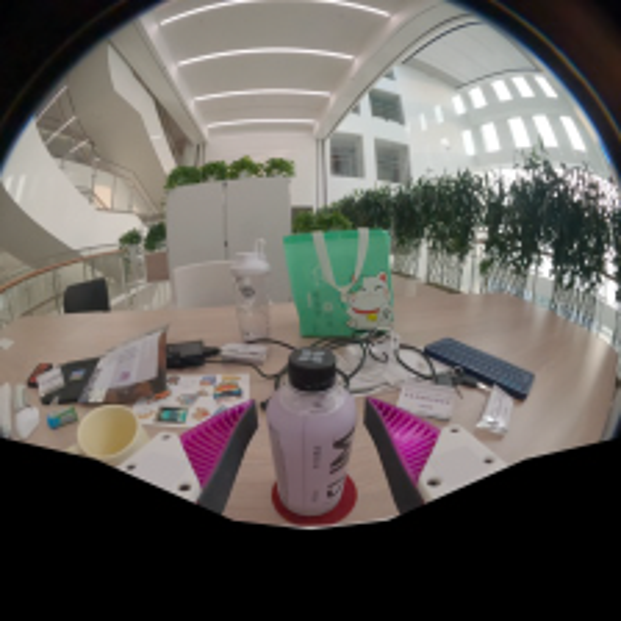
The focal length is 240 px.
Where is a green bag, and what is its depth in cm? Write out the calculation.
Pixel: (342, 286)
Edges: (293, 287), (390, 278)
Size in pixels = √((390 - 293)² + (287 - 278)²) = 97 px
Real size ≈ 23.1 cm
Depth = focal length × real size / size in pixels = 240 × 23.1 / 97 = 57.2 cm
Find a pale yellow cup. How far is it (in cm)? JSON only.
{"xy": [123, 431], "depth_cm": 19.1}
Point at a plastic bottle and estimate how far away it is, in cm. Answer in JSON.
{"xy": [311, 420], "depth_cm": 12.1}
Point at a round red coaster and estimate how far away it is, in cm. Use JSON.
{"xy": [350, 494], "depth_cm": 19.4}
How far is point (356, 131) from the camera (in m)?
5.97
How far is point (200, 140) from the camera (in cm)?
596.3
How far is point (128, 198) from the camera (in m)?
4.02
